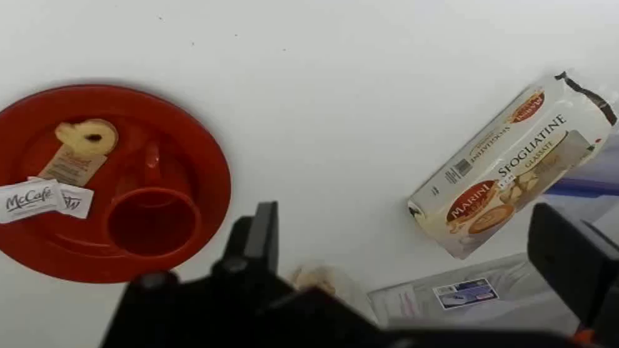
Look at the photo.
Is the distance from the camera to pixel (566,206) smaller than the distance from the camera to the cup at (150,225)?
Nope.
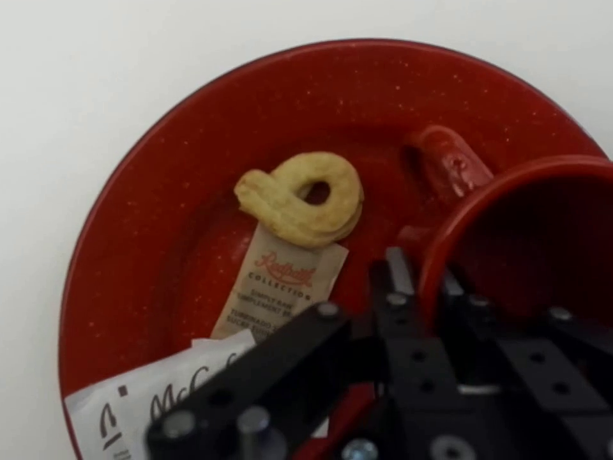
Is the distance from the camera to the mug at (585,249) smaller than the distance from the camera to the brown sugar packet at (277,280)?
Yep.
